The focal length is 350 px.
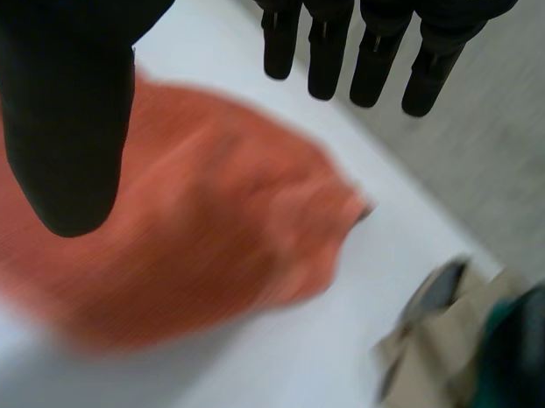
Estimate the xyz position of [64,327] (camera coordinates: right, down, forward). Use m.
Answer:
(-0.113, 0.067, 0.185)

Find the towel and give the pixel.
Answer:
(182, 250)

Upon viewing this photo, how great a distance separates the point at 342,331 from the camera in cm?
30.1

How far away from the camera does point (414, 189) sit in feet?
2.121

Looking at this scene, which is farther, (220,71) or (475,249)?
(475,249)

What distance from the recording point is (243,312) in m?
0.252

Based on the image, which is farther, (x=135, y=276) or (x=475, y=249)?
(x=475, y=249)

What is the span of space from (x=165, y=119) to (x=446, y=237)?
527mm

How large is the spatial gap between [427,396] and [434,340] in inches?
1.73

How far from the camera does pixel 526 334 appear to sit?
296mm

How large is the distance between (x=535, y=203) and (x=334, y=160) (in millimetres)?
333

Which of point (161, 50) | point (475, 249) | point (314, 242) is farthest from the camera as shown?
point (475, 249)

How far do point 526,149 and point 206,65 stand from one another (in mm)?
507

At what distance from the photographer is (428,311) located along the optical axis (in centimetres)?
36.8

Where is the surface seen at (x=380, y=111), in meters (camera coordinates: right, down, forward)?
(0.201, -0.172, 0.644)

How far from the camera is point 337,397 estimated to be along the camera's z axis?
0.835 feet

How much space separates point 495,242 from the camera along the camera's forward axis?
60.0 cm

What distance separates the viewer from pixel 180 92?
1.265ft
